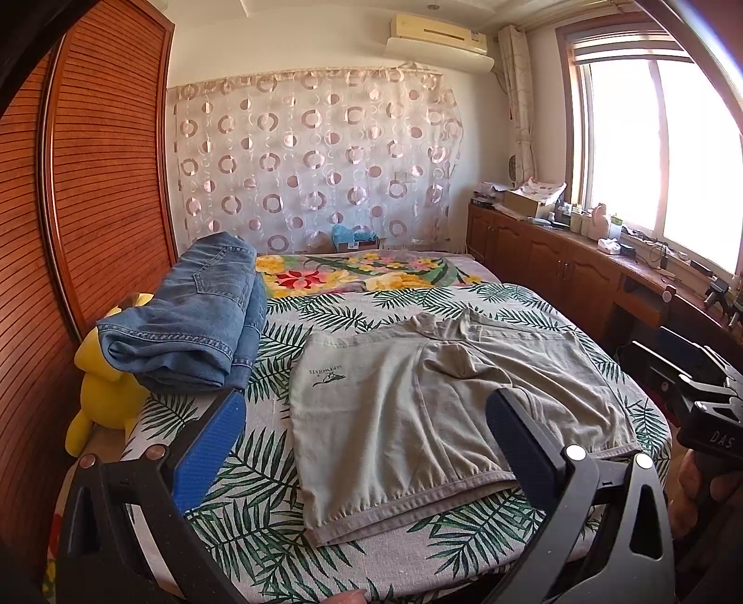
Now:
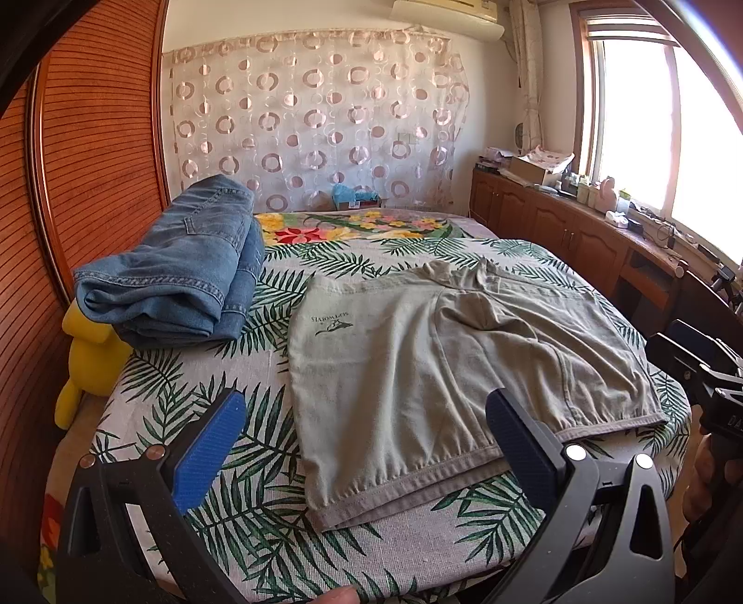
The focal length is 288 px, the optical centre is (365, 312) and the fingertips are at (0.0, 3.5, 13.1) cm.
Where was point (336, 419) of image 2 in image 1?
[330, 458]
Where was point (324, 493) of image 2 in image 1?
[318, 517]
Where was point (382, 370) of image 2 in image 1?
[369, 417]
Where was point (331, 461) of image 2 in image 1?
[325, 492]
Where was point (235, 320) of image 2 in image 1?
[243, 372]
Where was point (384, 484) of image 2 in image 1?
[367, 510]
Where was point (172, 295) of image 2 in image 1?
[188, 351]
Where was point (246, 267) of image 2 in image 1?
[251, 323]
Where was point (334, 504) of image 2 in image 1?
[326, 524]
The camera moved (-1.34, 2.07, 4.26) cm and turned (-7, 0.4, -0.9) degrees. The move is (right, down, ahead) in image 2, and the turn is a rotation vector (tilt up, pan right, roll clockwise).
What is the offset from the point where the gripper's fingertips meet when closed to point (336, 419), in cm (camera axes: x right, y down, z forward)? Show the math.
Same point in image 1: (330, 458)
Lens distortion: too large to triangulate
Depth by eye ≈ 19.8 cm
Right of the camera ≈ -2.0 cm
Down from the camera ≈ 7.7 cm
From the fingertips = (right, down, depth) − fingertips = (-2.0, 7.7, 19.8) − (0.0, 3.5, 13.1) = (-2.0, 4.2, 6.7) cm
Would closing now pinch that exact spot? no
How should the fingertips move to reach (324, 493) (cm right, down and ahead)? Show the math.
Same point in image 1: (318, 517)
Lens distortion: too large to triangulate
Depth by eye ≈ 14.3 cm
Right of the camera ≈ -2.4 cm
Down from the camera ≈ 10.5 cm
From the fingertips = (right, down, depth) − fingertips = (-2.4, 10.5, 14.3) − (0.0, 3.5, 13.1) = (-2.4, 7.0, 1.2) cm
Would closing now pinch that exact spot? no
